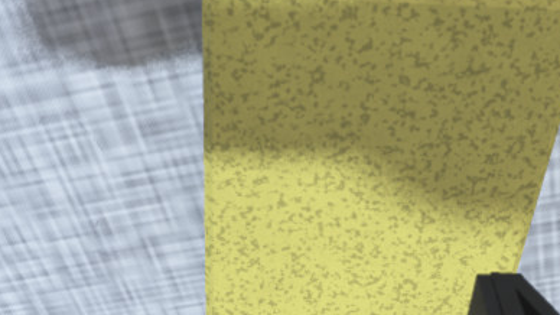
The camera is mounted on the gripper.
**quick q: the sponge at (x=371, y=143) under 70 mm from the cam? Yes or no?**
no

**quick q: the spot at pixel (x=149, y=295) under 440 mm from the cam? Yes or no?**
yes

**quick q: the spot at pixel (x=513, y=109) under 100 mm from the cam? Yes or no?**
no

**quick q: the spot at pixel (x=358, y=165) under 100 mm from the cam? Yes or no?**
no

